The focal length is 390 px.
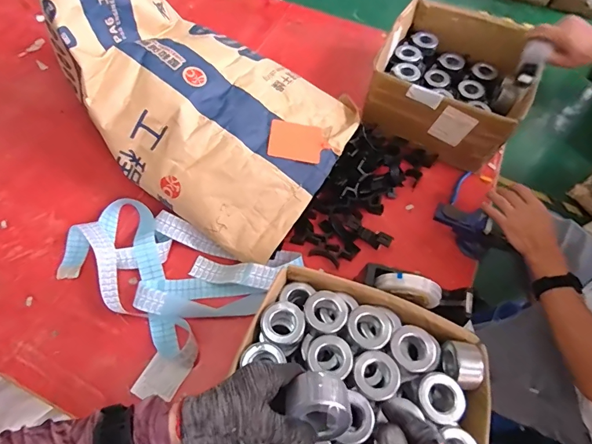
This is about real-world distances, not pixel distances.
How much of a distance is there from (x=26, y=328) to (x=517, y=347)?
38.03 inches

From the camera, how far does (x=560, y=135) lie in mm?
2038

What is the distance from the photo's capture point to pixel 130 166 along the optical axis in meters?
0.763

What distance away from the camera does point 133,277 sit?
30.67 inches

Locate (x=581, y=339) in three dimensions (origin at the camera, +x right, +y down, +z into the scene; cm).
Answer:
(43.2, 17.9, 61.1)

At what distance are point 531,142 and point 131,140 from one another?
210.2cm

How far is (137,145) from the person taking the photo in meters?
0.754

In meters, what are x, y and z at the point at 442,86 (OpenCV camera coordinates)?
(0.356, -0.331, 0.975)

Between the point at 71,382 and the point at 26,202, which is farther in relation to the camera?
the point at 26,202

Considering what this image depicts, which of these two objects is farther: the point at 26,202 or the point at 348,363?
the point at 26,202

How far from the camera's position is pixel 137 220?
0.843 m

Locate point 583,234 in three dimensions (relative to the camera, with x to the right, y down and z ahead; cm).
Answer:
(72.1, 3.1, 101.6)

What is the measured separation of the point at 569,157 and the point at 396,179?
1531mm

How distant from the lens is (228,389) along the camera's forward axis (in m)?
0.372

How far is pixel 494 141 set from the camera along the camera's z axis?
0.831 meters

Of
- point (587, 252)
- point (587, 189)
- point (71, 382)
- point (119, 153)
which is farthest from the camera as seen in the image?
point (587, 189)

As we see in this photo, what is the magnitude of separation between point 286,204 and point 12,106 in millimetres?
732

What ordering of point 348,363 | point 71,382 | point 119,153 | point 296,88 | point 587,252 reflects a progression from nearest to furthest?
point 348,363 → point 71,382 → point 119,153 → point 296,88 → point 587,252

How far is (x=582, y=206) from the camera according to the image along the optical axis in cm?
179.2

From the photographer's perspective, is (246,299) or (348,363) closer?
(348,363)

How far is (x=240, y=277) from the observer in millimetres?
736

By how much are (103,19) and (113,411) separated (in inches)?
27.28

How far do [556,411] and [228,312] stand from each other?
66.5cm
